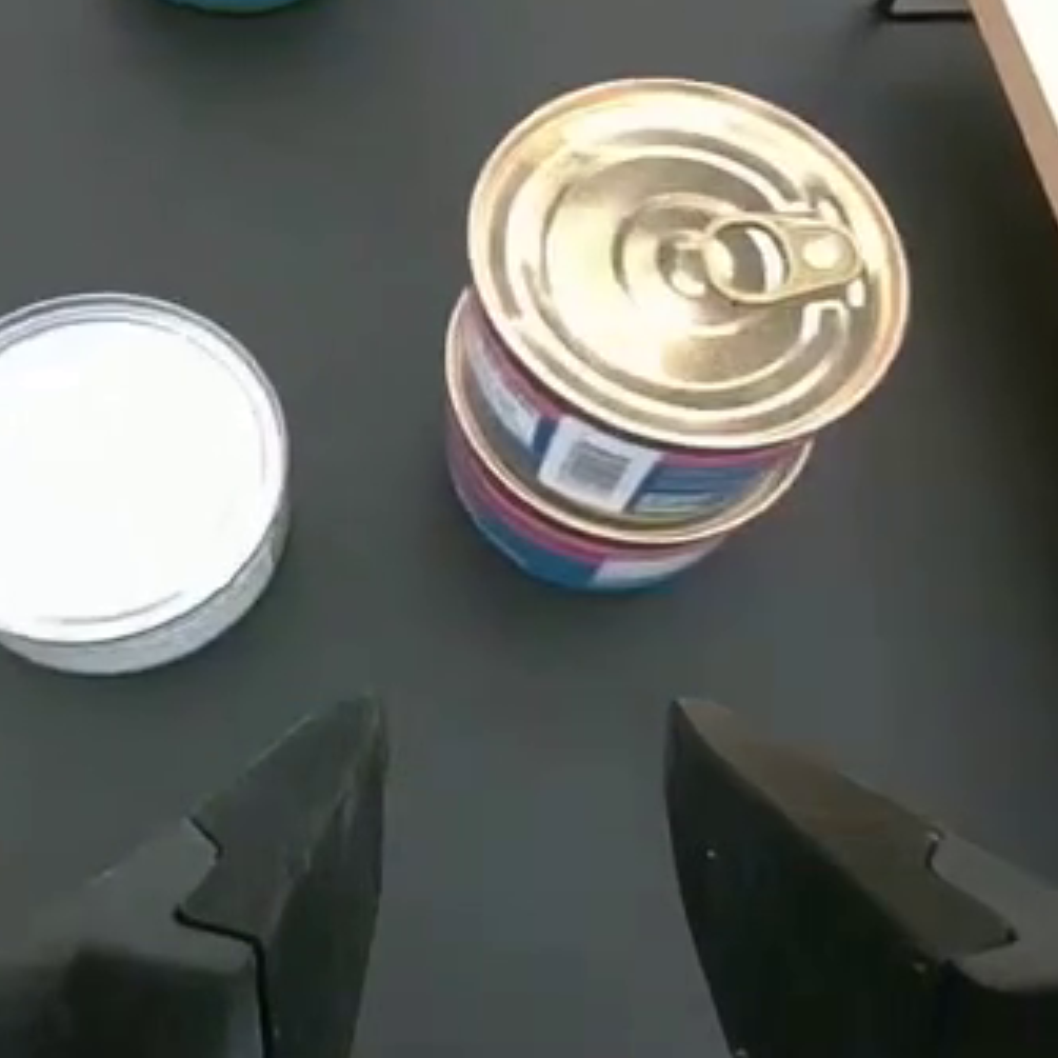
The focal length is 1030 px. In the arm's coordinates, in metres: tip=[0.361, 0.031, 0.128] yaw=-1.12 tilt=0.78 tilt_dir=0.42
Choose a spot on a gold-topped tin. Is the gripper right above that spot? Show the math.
Gold-topped tin: at (690, 266)
Spot straight below the gripper: (463, 875)
Gap right in the image ≈ 0.041 m
Gap up in the image ≈ 0.105 m
Image right, in the arm's axes = (cos(yaw), sin(yaw)) = (cos(-1.12), sin(-1.12)) = (0.436, -0.900)
Image up, in the arm's axes = (-sin(yaw), cos(yaw)) = (0.900, 0.436)
Move = gap right · image right + gap up · image up = 0.041 · (0.436, -0.900) + 0.105 · (0.900, 0.436) = (0.112, 0.009) m
Target = tip + move = (0.361, 0.031) + (0.112, 0.009) = (0.473, 0.040) m
Length of the move = √(0.112² + 0.009²) = 0.112 m
Lined up (within 0.02 m)? 0.112 ≥ 0.02, so no
